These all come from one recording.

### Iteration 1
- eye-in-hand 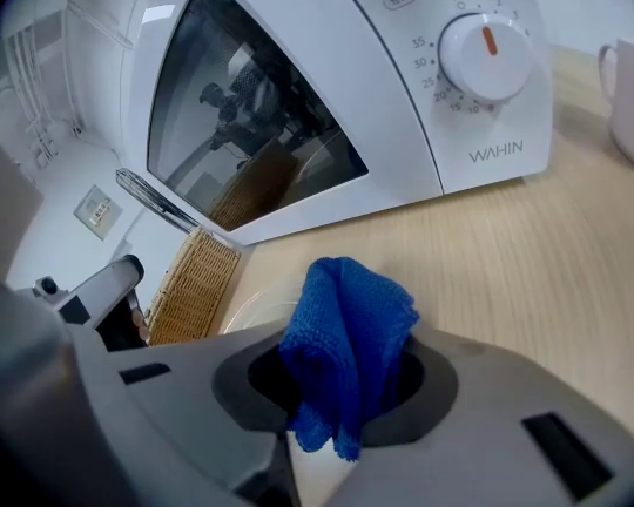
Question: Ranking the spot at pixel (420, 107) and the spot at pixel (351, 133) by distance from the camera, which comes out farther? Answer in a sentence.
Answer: Of the pair the spot at pixel (420, 107) and the spot at pixel (351, 133), the one farther out is the spot at pixel (351, 133).

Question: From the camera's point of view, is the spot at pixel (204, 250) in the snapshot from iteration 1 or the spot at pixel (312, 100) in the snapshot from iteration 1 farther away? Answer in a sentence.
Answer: Of the spot at pixel (312, 100) in the snapshot from iteration 1 and the spot at pixel (204, 250) in the snapshot from iteration 1, the camera is farther from the spot at pixel (204, 250) in the snapshot from iteration 1.


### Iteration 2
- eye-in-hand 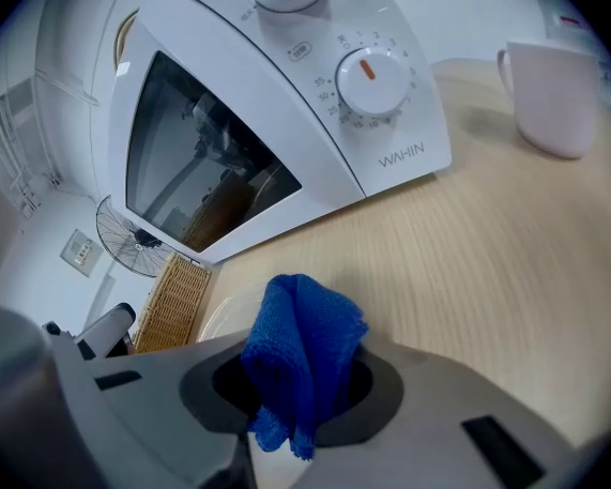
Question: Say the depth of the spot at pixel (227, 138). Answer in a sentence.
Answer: The spot at pixel (227, 138) appears at a camera distance of 11.2 centimeters.

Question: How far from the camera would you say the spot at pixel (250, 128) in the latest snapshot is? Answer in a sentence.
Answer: Measured from the camera, the spot at pixel (250, 128) in the latest snapshot is 10.5 centimeters away.


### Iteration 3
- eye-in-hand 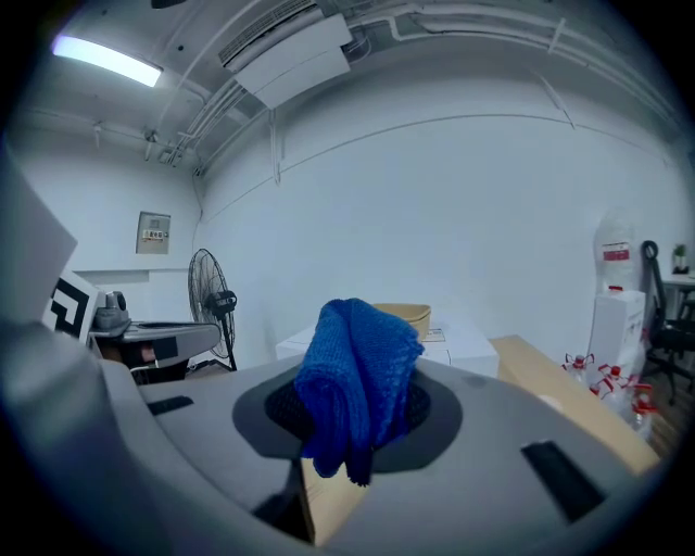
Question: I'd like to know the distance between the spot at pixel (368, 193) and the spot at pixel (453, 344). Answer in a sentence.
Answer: The real-world distance between the spot at pixel (368, 193) and the spot at pixel (453, 344) is approximately 106.6 centimeters.

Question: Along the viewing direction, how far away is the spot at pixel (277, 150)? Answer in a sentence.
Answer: The picture puts the spot at pixel (277, 150) at a depth of 142.5 centimeters.

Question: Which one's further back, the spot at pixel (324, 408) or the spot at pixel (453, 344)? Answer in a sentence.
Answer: Of the spot at pixel (324, 408) and the spot at pixel (453, 344), the one farther from the camera is the spot at pixel (453, 344).

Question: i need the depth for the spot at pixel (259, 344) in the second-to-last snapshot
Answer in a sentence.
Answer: The spot at pixel (259, 344) in the second-to-last snapshot appears at a camera distance of 6.3 centimeters.

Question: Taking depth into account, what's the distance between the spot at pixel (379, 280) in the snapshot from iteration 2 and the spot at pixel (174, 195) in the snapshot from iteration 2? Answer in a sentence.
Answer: The estimated distance from the spot at pixel (174, 195) in the snapshot from iteration 2 to the spot at pixel (379, 280) in the snapshot from iteration 2 is 24.5 centimeters.

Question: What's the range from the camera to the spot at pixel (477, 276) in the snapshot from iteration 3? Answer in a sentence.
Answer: The estimated depth of the spot at pixel (477, 276) in the snapshot from iteration 3 from the camera is 81.6 centimeters.

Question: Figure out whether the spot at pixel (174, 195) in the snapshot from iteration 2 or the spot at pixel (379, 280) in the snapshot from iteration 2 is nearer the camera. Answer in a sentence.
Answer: For the spot at pixel (379, 280) in the snapshot from iteration 2 versus the spot at pixel (174, 195) in the snapshot from iteration 2, closer to the camera is the spot at pixel (379, 280) in the snapshot from iteration 2.

